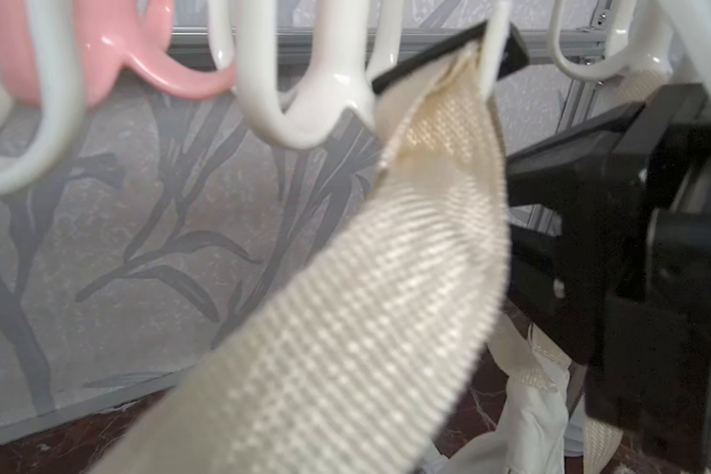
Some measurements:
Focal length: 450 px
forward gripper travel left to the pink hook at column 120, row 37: 36 millimeters
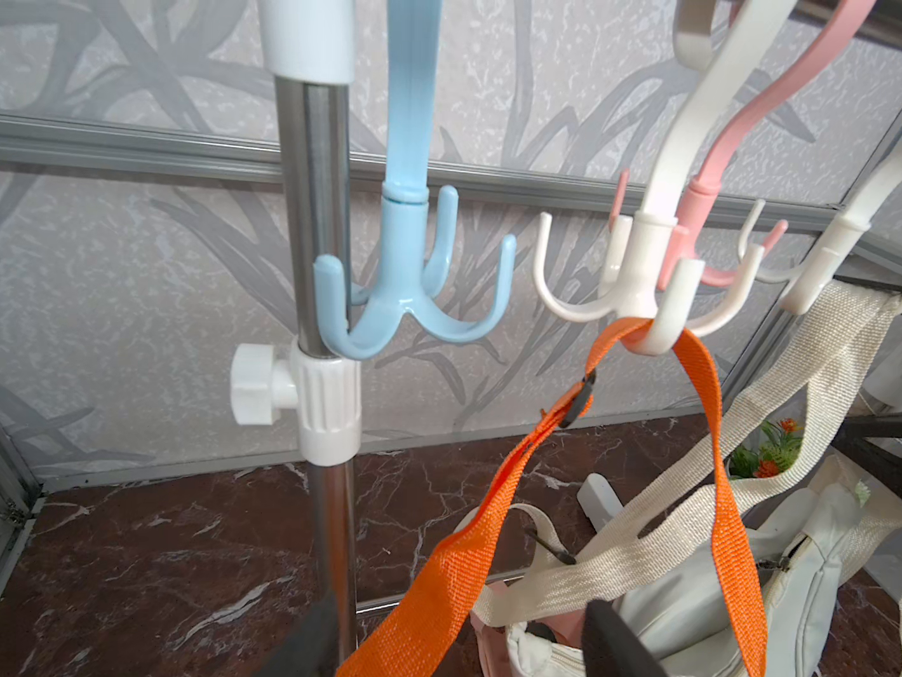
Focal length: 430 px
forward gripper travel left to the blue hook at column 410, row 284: 79 millimeters
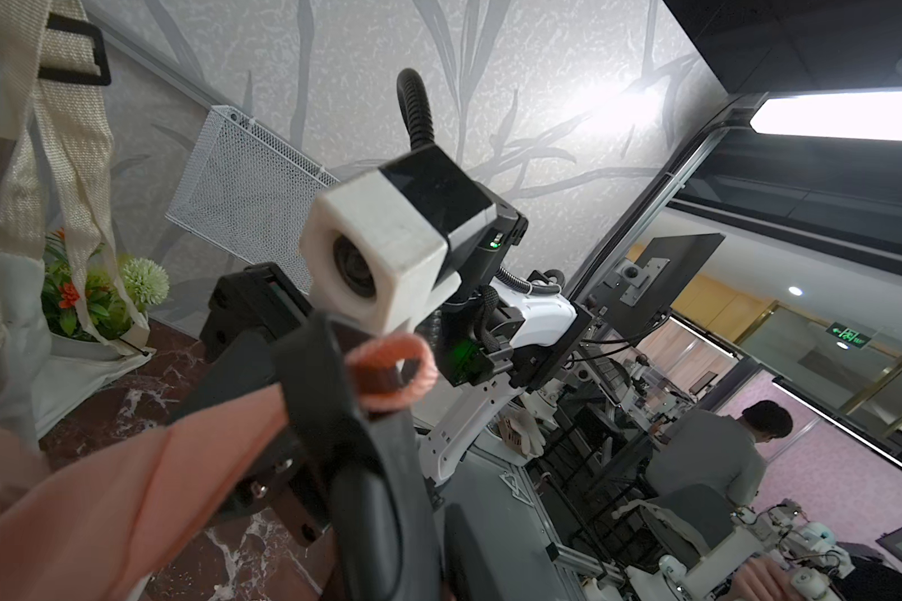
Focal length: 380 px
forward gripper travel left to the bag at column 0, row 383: 97 millimeters
